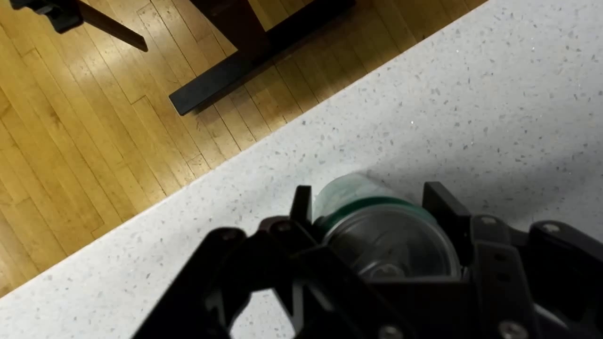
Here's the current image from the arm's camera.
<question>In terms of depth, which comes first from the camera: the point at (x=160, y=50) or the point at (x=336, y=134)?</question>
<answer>the point at (x=336, y=134)</answer>
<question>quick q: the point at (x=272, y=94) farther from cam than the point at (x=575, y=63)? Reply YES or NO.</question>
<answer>YES</answer>
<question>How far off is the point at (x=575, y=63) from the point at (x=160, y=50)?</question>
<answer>around 116.5 cm</answer>
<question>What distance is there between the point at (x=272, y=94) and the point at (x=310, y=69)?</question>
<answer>around 14.5 cm</answer>
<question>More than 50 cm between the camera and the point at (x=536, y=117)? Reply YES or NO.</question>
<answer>NO</answer>
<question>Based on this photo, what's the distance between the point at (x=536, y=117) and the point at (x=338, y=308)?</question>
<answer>around 21.4 cm</answer>
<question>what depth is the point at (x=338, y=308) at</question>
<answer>around 7.8 cm</answer>
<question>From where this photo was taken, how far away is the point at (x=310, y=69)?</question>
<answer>around 110.3 cm</answer>
